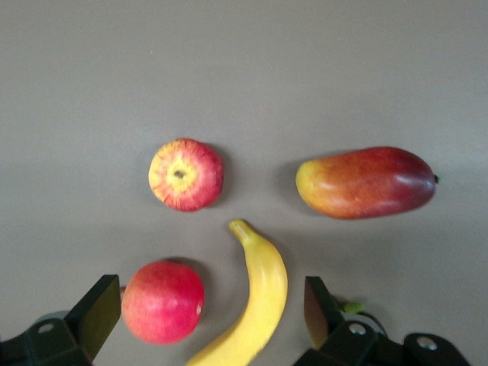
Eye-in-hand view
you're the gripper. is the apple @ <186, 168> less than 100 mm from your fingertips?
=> no
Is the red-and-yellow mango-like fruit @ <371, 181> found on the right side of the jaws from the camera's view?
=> yes
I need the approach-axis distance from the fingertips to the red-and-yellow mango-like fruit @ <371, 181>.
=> 110 mm
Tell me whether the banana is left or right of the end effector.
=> right
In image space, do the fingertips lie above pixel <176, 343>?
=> yes
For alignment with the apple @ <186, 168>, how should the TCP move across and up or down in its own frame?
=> left 30 mm, up 58 mm
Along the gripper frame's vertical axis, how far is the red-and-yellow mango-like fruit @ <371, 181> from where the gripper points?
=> up 47 mm
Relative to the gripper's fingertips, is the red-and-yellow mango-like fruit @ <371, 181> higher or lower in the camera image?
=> higher
